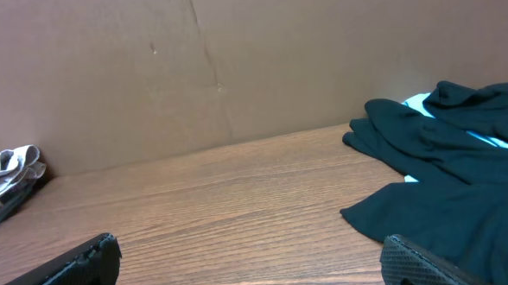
Operator: whats the distance to the black fabric at (458, 212) from the gripper fingers
Robot: Roughly 31.5 cm.
